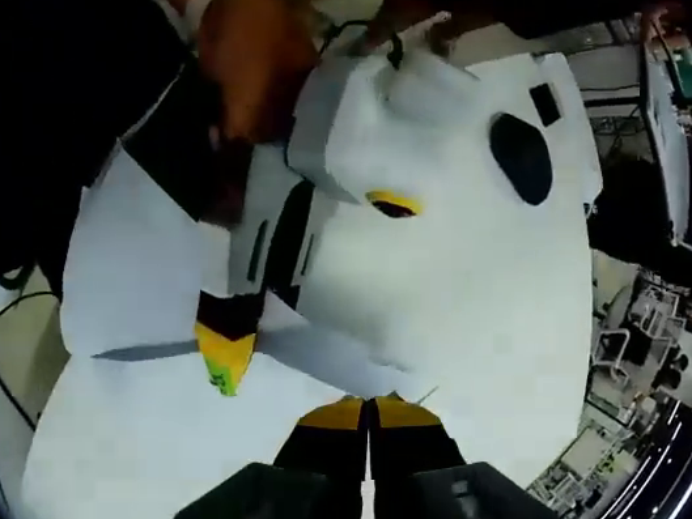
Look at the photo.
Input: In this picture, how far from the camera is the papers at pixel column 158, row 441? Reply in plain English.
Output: Relative to the camera, the papers at pixel column 158, row 441 sits at a depth of 19 cm.
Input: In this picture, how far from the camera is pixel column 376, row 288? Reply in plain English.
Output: Pixel column 376, row 288 appears at a camera distance of 22 cm.
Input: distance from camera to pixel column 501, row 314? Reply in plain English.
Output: From the lens, pixel column 501, row 314 is about 27 cm away.
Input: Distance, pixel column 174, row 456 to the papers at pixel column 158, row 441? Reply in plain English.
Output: The estimated distance from the papers at pixel column 158, row 441 to pixel column 174, row 456 is 3 cm.
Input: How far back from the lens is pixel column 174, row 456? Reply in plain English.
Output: From the viewpoint of this photo, pixel column 174, row 456 is 20 cm away.
